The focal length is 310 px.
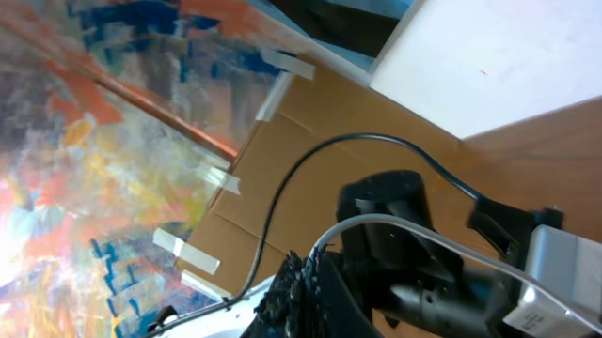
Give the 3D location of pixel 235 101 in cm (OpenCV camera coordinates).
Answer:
(-20.3, -21.2, 99.2)

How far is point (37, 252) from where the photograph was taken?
0.942m

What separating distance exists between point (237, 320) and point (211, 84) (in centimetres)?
86.8

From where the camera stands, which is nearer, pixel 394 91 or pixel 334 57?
pixel 394 91

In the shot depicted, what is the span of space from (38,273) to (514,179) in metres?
1.329

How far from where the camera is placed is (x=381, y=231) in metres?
0.214

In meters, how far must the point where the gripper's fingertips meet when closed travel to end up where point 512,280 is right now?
0.112

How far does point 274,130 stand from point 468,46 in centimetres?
57.6

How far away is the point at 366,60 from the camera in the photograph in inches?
38.22

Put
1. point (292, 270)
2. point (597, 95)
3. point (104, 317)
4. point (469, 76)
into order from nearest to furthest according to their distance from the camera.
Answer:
point (292, 270) < point (597, 95) < point (469, 76) < point (104, 317)

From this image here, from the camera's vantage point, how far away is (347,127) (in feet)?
3.230

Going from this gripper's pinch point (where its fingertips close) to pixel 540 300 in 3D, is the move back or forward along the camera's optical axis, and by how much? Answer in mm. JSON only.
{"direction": "forward", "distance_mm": 37}

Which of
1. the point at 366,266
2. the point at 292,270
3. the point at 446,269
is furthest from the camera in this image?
the point at 366,266

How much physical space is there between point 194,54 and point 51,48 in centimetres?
47.3

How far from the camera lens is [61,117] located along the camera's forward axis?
981 millimetres

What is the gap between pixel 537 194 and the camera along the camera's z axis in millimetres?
553

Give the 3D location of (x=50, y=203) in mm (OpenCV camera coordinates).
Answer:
(-785, 115, 957)

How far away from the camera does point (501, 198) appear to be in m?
0.637

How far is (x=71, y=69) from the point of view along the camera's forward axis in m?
0.994

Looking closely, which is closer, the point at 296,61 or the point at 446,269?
the point at 446,269

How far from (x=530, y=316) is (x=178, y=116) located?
3.304ft

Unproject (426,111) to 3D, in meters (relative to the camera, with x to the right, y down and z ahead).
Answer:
(0.399, -0.174, 0.945)

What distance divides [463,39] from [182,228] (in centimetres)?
89.7

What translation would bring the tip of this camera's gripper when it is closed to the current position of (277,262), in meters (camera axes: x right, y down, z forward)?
(-0.065, 0.261, 0.851)

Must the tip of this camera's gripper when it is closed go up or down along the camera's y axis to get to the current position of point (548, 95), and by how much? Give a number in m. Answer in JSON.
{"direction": "up", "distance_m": 0.179}

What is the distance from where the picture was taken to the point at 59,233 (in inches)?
37.36

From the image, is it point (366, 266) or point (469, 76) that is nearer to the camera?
point (366, 266)
